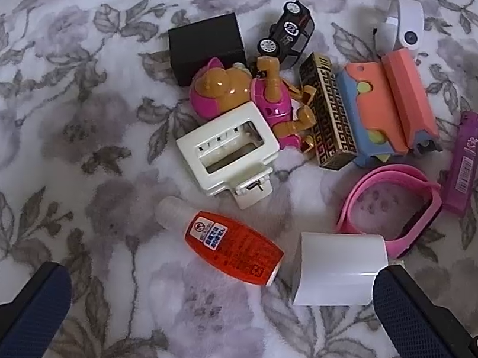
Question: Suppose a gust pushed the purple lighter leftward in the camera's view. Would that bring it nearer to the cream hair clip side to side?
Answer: Yes.

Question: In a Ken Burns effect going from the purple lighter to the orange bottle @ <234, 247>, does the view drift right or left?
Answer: Left.

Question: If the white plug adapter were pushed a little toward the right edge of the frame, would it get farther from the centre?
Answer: Yes.

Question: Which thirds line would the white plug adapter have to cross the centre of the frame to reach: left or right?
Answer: Left.

